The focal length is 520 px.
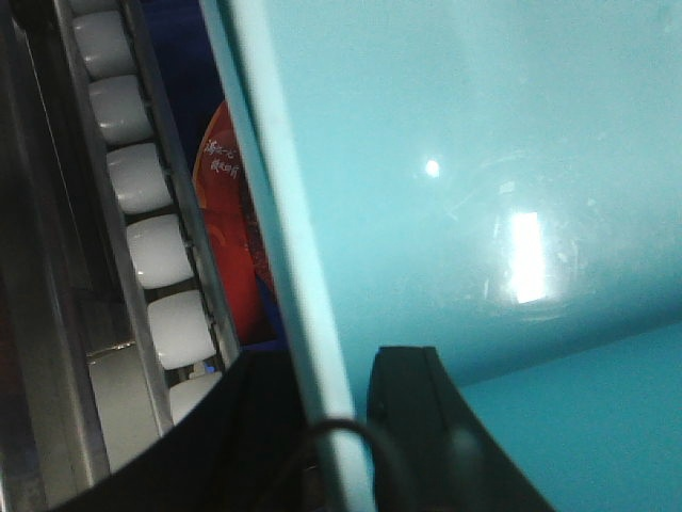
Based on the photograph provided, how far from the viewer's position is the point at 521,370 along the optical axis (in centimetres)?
20.5

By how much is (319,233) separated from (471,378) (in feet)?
0.269

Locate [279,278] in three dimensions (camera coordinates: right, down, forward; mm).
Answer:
(-8, 8, 87)

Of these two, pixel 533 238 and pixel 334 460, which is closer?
pixel 334 460

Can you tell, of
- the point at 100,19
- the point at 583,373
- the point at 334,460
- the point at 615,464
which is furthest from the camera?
the point at 100,19

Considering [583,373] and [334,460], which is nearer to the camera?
[334,460]

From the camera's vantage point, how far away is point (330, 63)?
18.1 centimetres

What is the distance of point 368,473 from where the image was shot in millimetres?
80

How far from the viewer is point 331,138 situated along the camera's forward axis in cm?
18.2

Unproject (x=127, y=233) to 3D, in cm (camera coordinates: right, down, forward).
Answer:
(-9.5, 0.0, 25.0)

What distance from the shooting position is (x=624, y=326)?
0.704 ft

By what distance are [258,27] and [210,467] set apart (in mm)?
64

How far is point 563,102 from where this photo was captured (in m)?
0.204

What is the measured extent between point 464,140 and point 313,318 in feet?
0.436

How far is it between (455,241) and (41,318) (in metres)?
0.184

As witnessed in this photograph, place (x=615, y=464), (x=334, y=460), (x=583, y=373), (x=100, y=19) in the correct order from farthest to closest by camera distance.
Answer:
(x=100, y=19) > (x=583, y=373) > (x=615, y=464) > (x=334, y=460)

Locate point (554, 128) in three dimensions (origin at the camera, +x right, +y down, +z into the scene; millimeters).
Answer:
(86, -40, 204)

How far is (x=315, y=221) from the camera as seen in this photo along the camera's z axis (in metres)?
0.181

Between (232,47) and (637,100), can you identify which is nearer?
(232,47)

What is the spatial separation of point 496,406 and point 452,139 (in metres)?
0.098

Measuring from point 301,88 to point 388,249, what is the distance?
0.064 metres

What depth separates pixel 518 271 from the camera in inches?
7.92

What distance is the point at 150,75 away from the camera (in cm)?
27.2
